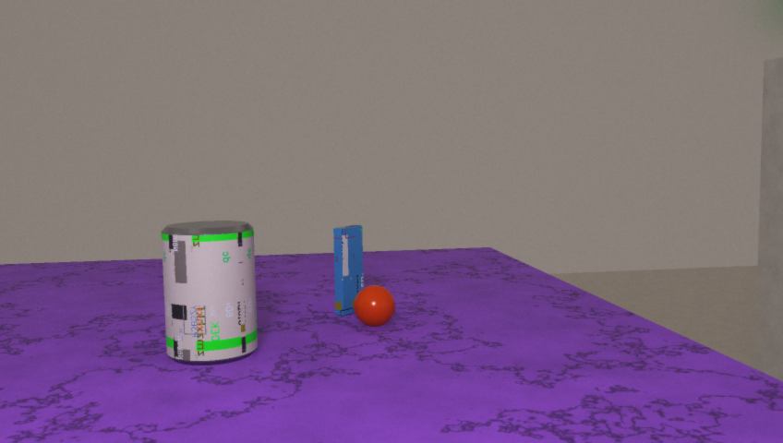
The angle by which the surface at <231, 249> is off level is 90°.
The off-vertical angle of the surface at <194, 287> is 0°.
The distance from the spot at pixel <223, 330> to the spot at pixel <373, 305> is 15.6cm.
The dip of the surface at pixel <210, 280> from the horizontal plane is 90°.
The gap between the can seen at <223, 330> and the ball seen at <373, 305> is 10.5cm.
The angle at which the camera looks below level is 5°.
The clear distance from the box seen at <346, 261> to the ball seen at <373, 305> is 3.7cm.
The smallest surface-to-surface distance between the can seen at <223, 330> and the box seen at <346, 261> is 13.2cm.
